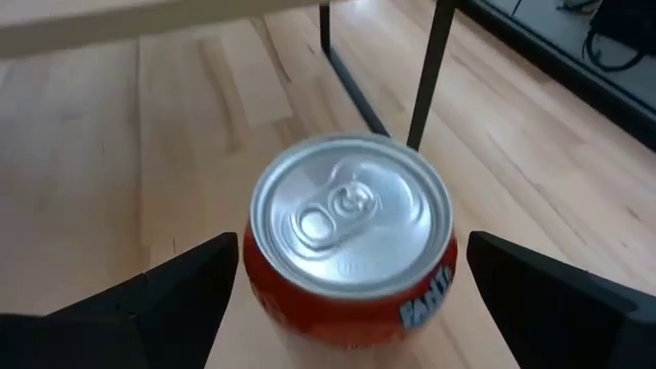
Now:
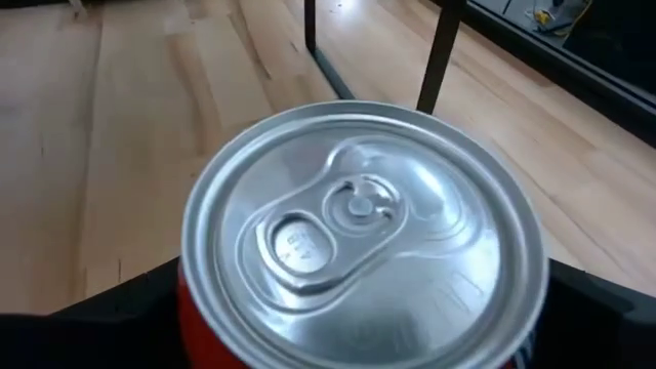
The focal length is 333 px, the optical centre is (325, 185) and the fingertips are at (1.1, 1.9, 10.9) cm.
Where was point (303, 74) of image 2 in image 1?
[319, 75]
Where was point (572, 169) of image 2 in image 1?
[557, 160]
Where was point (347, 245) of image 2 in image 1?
[341, 224]
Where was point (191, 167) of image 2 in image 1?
[225, 162]
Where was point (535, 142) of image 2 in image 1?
[526, 136]
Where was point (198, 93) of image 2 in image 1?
[227, 96]
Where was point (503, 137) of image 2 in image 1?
[497, 130]
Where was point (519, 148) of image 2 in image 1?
[510, 140]
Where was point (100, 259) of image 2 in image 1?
[159, 237]
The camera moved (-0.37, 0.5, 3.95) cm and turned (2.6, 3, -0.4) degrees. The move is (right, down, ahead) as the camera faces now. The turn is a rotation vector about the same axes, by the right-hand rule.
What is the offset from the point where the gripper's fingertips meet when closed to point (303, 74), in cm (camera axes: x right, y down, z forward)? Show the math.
Match in image 1: (319, 75)
Lens distortion: small
Without the rotation = (319, 75) rotated by (-2.6, -3, 0.4) degrees = (302, 91)
Disparity in y = 91 − 74 = 17 px
Pixels from centre = 91 − 185 = -94 px
Depth = (focal length × move down − pixels from centre × move ahead) / disparity = (333 × 0.5 − (-94) × 3.95) / 17 = (166.5 − (-371.3)) / 17 = 537.8 / 17 = 31.6 cm
Right of the camera = (x − centre x) × depth / focal length = (303 − 325) × 31.6 / 333 = -2.1 cm
Down from the camera = (y − centre y) × depth / focal length = (74 − 185) × 31.6 / 333 = -10.5 cm
From the fingertips = (right, down, depth) − fingertips = (-2.1, -10.5, 31.6) − (1.1, 1.9, 10.9) = (-3.2, -12.4, 20.7) cm
Would closing now pinch that exact spot? no
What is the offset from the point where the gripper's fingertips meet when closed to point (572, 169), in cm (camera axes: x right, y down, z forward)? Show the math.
Match in image 1: (557, 160)
Lens distortion: small
Without the rotation = (557, 160) rotated by (-2.6, -3, 0.4) degrees = (532, 177)
Disparity in x = 532 − 572 = -40 px
Pixels from centre = 532 − 325 = 207 px
Depth = (focal length × move right − pixels from centre × move ahead) / disparity = (333 × (-0.37) − 207 × 3.95) / (-40) = (-123.21 − 817.65) / (-40) = -940.86 / (-40) = 23.5 cm
Right of the camera ≈ 17.7 cm
Down from the camera ≈ -1.1 cm
From the fingertips = (right, down, depth) − fingertips = (17.7, -1.1, 23.5) − (1.1, 1.9, 10.9) = (16.6, -3.0, 12.6) cm
Would closing now pinch that exact spot? no
